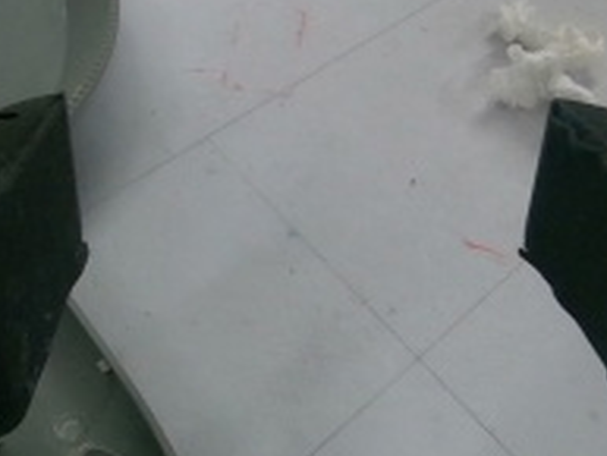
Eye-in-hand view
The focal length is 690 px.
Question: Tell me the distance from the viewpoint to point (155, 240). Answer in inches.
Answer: 7.7

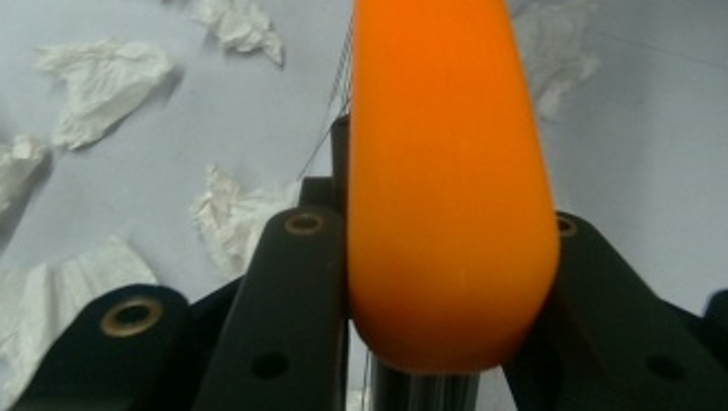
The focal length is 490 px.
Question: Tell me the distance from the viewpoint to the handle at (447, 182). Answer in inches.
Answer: 2.7

